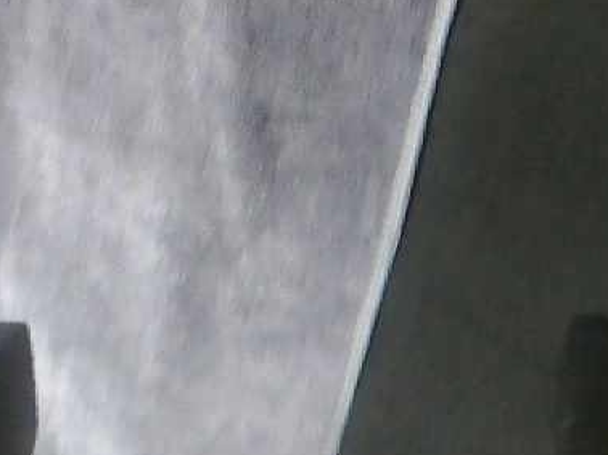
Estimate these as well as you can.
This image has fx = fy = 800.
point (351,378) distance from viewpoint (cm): 28.6
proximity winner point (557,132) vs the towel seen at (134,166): point (557,132)
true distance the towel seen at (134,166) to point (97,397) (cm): 9.6
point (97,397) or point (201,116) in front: point (201,116)
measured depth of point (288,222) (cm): 27.9
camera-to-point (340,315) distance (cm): 28.2
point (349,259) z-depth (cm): 27.5
